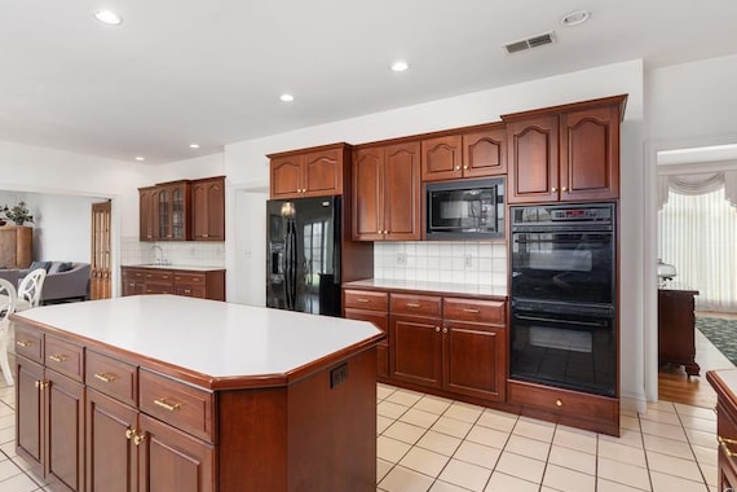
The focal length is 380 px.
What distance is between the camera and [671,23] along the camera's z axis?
2413 mm

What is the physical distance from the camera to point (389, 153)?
140 inches

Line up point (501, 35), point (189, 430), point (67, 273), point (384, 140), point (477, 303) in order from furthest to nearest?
point (67, 273) → point (384, 140) → point (477, 303) → point (501, 35) → point (189, 430)

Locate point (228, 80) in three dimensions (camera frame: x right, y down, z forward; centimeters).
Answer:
(-119, -140, 311)

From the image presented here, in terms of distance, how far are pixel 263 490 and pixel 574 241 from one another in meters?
2.40

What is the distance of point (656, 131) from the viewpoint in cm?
311

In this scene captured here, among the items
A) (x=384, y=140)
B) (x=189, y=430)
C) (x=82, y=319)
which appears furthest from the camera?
(x=384, y=140)

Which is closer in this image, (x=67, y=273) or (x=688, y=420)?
(x=688, y=420)

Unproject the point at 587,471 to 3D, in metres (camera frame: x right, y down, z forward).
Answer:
(1.23, 1.27, 2.22)

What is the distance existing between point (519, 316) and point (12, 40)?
13.0 ft

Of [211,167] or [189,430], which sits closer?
[189,430]

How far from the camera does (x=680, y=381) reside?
3.57m

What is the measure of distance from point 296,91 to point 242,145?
2030mm

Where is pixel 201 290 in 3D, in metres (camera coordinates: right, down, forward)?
(-2.30, 0.60, 5.11)

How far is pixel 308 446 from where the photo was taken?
1.33m

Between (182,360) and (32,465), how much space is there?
5.03 ft

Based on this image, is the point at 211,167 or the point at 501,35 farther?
the point at 211,167

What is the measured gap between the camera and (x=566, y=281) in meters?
2.68

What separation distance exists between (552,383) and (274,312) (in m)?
2.02

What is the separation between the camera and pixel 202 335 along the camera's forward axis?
64.3 inches

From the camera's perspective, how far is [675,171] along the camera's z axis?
6791 millimetres

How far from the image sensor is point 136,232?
635cm

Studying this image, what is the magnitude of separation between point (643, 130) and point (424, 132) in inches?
68.4
